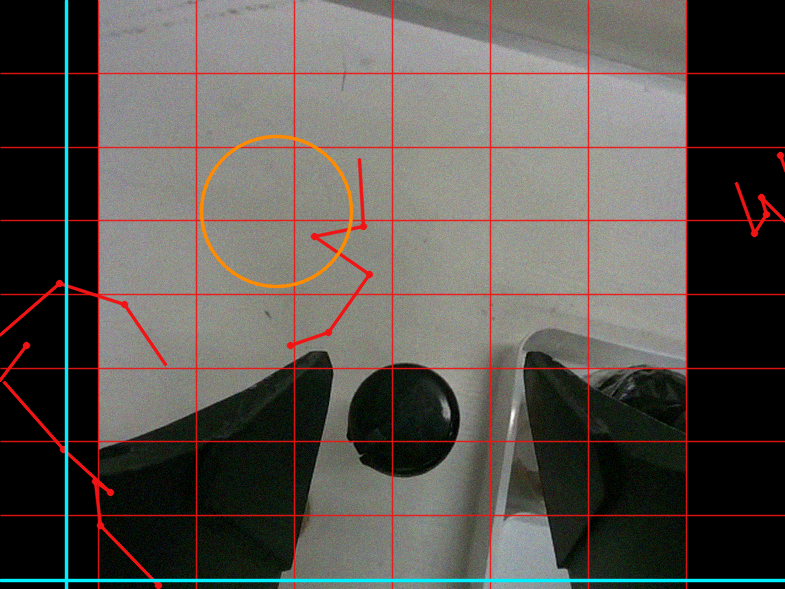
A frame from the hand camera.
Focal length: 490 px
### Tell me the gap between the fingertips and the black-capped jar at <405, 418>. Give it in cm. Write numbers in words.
four centimetres

